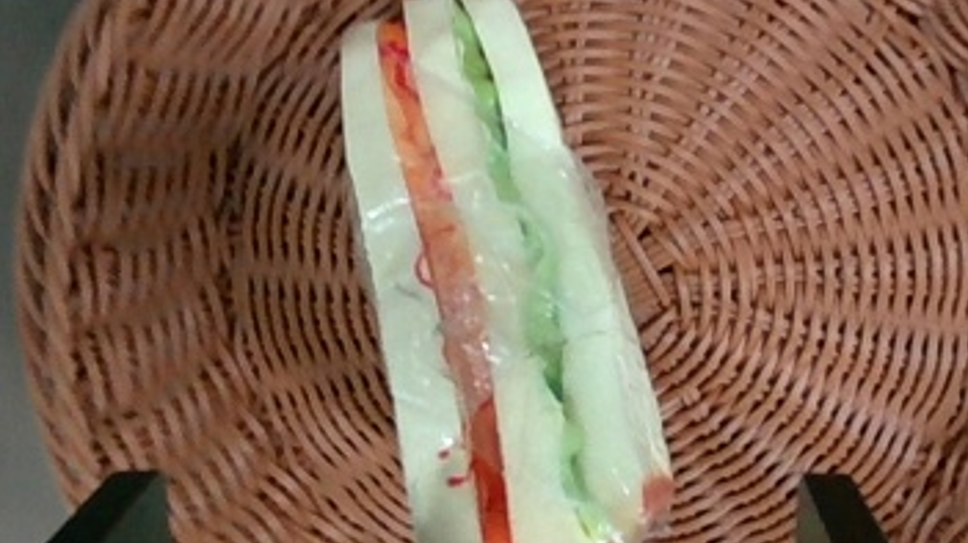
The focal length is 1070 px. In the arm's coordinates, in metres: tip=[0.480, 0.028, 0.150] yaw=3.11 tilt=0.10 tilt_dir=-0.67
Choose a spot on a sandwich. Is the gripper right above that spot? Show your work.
Sandwich: at (495, 332)
Spot straight below the gripper: (519, 409)
Gap right in the image ≈ -0.006 m
Gap up in the image ≈ 0.012 m
Image right, in the arm's axes = (cos(yaw), sin(yaw)) = (cos(3.11), sin(3.11)) = (-1.000, 0.032)
Image up, in the arm's axes = (-sin(yaw), cos(yaw)) = (-0.032, -1.000)
Move = gap right * image right + gap up * image up = -0.006 * (-1.000, 0.032) + 0.012 * (-0.032, -1.000) = (0.006, -0.012) m
Target = tip + move = (0.480, 0.028) + (0.006, -0.012) = (0.486, 0.016) m
Length of the move = sqrt(0.006^2 + (-0.012)^2) = 0.013 m
Lined up (within 0.02 m)? 0.013 < 0.02, so yes
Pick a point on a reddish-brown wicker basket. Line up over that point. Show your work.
Reddish-brown wicker basket: at (922, 191)
Spot straight below the gripper: (519, 409)
Gap right in the image ≈ 0.097 m
Gap up in the image ≈ 0.027 m
Image right, in the arm's axes = (cos(yaw), sin(yaw)) = (cos(3.11), sin(3.11)) = (-1.000, 0.032)
Image up, in the arm's axes = (-sin(yaw), cos(yaw)) = (-0.032, -1.000)
Move = gap right * image right + gap up * image up = 0.097 * (-1.000, 0.032) + 0.027 * (-0.032, -1.000) = (-0.098, -0.024) m
Target = tip + move = (0.480, 0.028) + (-0.098, -0.024) = (0.382, 0.004) m
Length of the move = sqrt((-0.098)^2 + (-0.024)^2) = 0.101 m
Already lined up (within 0.02 m)? 0.101 >= 0.02, so no
